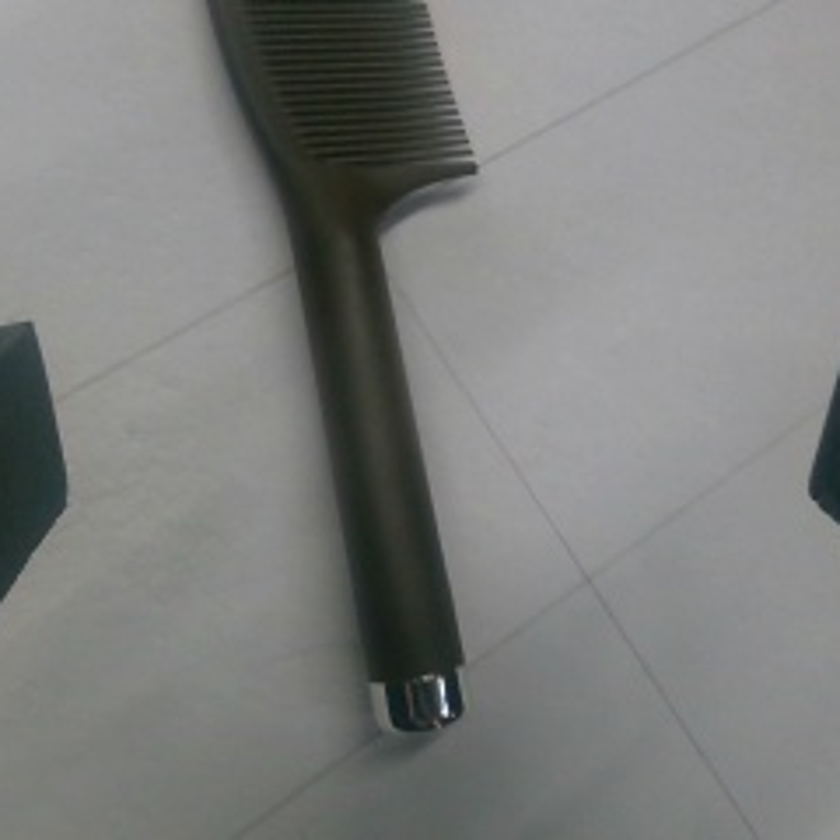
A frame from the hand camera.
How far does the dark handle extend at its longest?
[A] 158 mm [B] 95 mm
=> [B]
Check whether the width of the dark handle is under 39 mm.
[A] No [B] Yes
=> [B]
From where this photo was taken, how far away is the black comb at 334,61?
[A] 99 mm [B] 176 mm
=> [B]
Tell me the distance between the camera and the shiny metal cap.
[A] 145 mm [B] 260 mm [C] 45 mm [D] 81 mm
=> [A]
